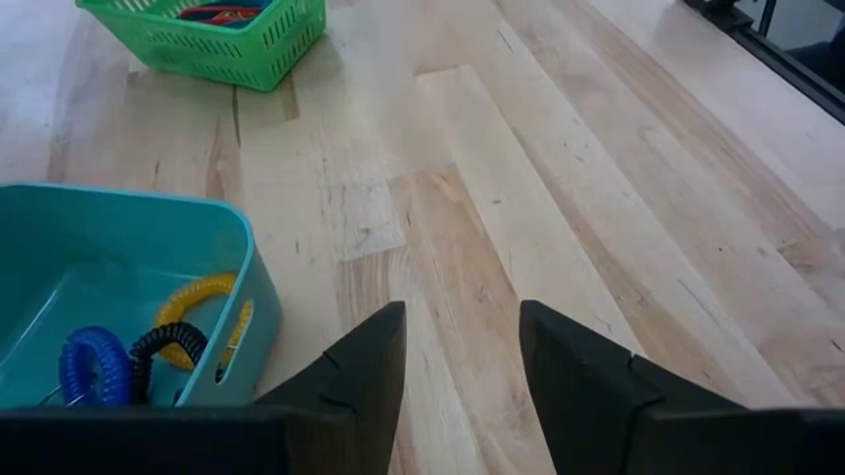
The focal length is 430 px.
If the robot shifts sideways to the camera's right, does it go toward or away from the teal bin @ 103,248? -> away from
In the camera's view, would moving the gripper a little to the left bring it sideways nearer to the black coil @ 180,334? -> yes
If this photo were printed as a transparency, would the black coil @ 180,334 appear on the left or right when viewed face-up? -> left
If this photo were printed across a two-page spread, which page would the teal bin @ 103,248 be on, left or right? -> left
